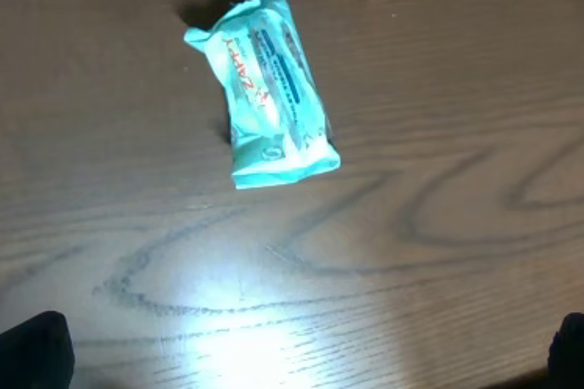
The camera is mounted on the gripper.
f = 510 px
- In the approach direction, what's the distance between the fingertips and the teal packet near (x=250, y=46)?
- ~23 cm
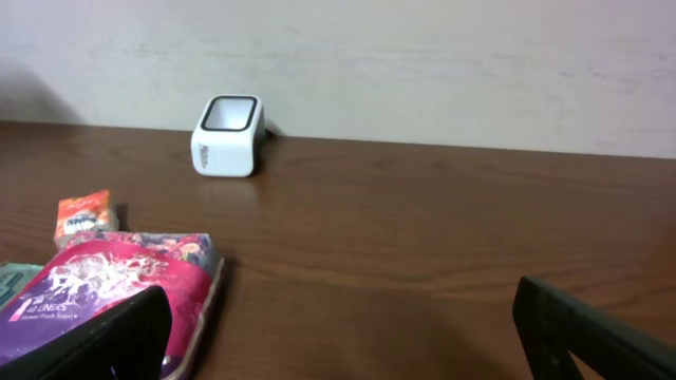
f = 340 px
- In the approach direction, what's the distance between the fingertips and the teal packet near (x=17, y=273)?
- ~15 cm
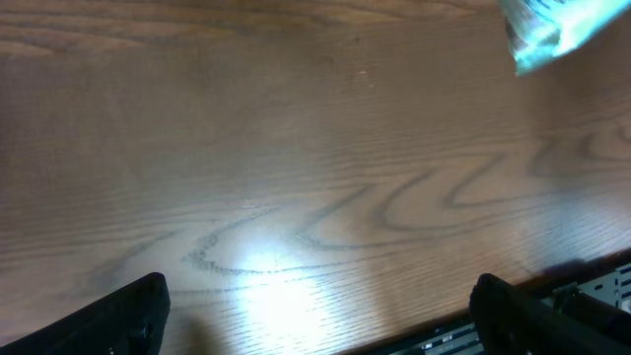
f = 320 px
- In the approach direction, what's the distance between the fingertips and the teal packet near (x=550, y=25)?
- ~10 cm
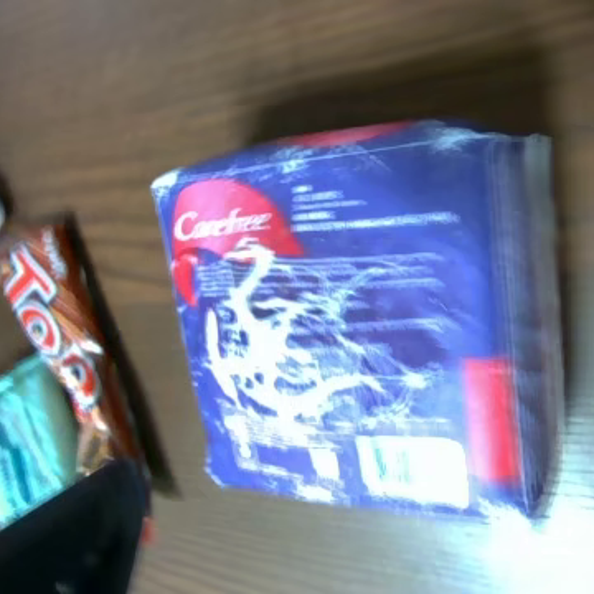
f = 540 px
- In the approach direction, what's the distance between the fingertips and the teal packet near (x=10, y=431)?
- ~16 cm
